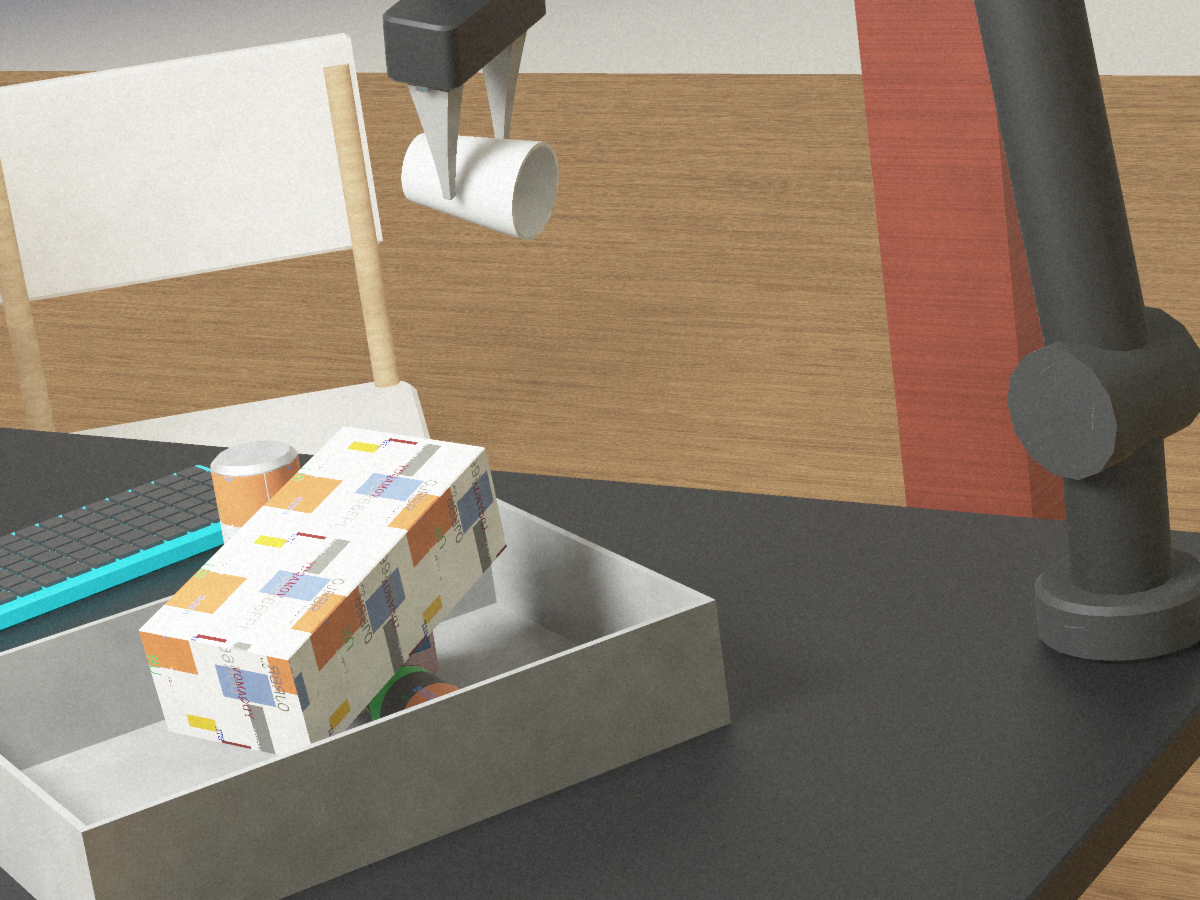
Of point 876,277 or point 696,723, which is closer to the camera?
point 696,723

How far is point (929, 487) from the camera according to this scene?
9.612 feet

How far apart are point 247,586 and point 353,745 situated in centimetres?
11.4

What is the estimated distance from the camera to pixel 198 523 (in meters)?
2.076

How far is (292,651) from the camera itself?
61.63 inches

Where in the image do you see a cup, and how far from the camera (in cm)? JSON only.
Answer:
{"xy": [489, 183], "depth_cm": 201.4}

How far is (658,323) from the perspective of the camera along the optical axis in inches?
197.05

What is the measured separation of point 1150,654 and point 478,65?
59.1 cm

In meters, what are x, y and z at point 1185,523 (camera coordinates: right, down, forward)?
(0.750, 0.094, 3.888)

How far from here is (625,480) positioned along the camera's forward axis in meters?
4.313

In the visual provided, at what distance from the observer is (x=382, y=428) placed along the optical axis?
10.528 ft

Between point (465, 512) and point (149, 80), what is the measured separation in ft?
5.334

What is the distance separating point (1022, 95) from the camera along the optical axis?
5.373 feet

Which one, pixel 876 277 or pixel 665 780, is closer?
pixel 665 780

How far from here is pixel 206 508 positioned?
6.899ft

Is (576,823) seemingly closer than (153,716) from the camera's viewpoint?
Yes

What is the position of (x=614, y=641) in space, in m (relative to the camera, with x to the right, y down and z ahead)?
(0.008, 0.104, 1.645)

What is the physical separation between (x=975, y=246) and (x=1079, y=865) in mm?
1359
